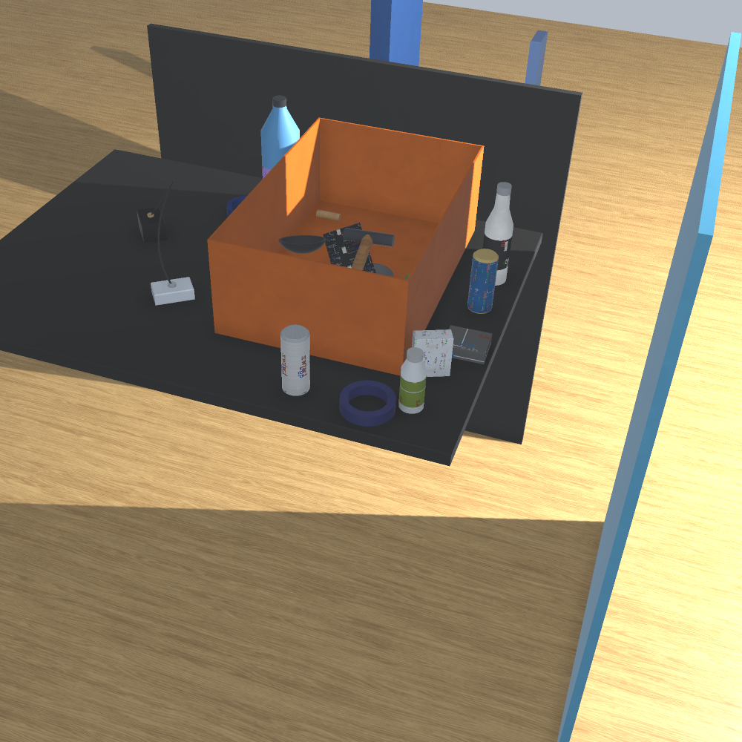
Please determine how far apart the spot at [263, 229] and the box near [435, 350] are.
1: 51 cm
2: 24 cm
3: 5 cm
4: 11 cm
1
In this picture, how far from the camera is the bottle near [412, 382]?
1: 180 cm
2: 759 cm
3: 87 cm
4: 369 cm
1
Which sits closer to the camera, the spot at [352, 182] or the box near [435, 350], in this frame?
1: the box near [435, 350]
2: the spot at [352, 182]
1
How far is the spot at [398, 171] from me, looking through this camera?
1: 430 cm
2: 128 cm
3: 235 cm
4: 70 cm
3
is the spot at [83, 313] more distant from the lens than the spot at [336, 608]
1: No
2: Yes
1
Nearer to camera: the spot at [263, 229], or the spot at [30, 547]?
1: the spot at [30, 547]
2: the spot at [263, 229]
2
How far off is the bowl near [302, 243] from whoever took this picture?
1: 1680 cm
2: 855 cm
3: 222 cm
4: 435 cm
3
